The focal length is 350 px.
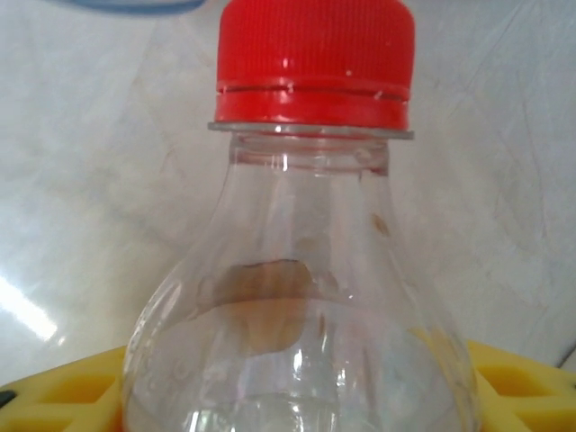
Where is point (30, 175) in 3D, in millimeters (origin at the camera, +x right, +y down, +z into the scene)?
(-59, -10, 81)

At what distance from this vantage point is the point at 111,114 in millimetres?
81

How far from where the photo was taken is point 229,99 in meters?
0.066

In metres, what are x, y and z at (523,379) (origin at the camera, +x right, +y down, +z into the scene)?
(0.045, 0.030, 0.066)

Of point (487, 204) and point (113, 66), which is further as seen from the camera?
point (487, 204)

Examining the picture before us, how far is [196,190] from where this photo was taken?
0.090 metres

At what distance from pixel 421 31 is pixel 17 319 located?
0.127 m

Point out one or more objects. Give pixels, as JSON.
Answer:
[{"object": "red-capped bottle", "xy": [297, 306]}]

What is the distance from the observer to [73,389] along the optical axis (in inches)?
2.64

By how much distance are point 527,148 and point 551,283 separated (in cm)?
5.1

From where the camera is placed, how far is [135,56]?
0.080 m

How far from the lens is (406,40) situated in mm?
64

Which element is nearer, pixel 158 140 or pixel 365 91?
pixel 365 91

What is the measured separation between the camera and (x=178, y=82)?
0.083 metres

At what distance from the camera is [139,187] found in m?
0.087

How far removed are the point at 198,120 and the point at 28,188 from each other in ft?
0.139
